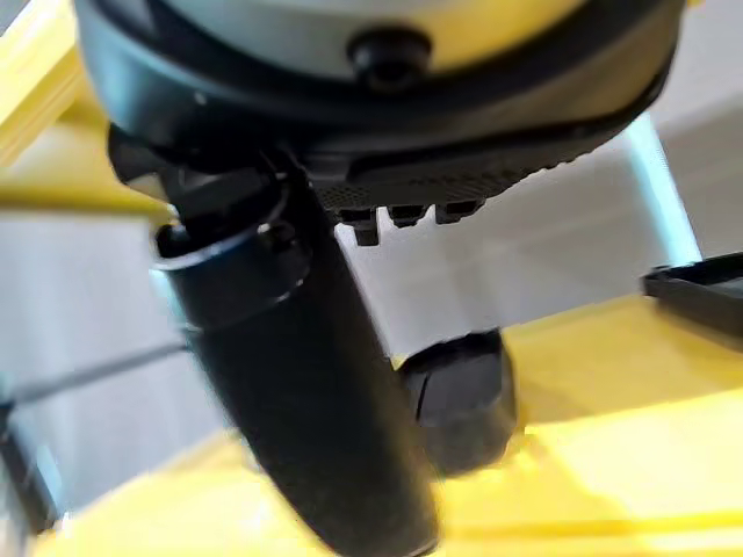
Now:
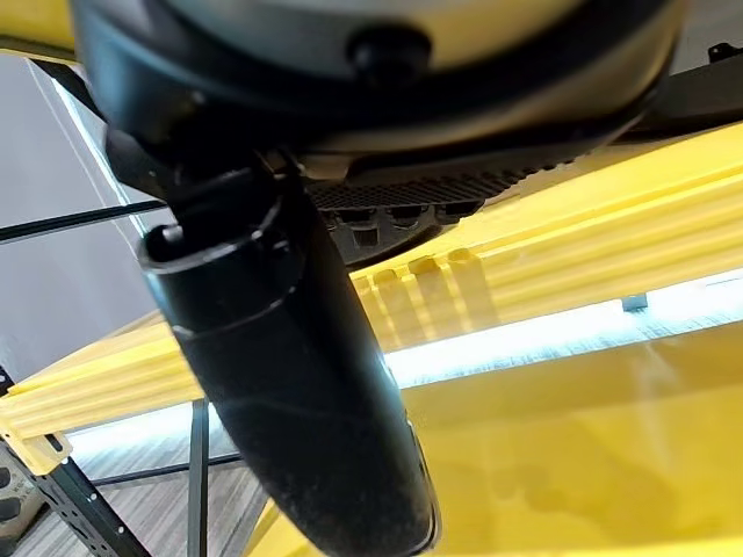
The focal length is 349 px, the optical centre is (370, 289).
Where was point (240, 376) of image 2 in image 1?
on the gripper
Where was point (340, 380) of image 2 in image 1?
on the gripper
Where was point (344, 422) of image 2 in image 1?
on the gripper
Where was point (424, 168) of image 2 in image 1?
on the gripper
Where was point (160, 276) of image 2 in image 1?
on the gripper
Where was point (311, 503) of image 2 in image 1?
on the gripper
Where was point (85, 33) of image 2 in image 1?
on the gripper
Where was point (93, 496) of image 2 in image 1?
out of view
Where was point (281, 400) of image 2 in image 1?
on the gripper
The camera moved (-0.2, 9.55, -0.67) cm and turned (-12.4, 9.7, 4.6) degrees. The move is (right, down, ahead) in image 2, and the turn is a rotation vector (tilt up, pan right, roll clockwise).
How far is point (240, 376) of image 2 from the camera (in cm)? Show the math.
Match in image 1: it moves with the camera, so can't triangulate
Depth ≈ 6.6 cm
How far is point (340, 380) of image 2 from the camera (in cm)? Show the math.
Match in image 1: it moves with the camera, so can't triangulate
Depth ≈ 7.2 cm
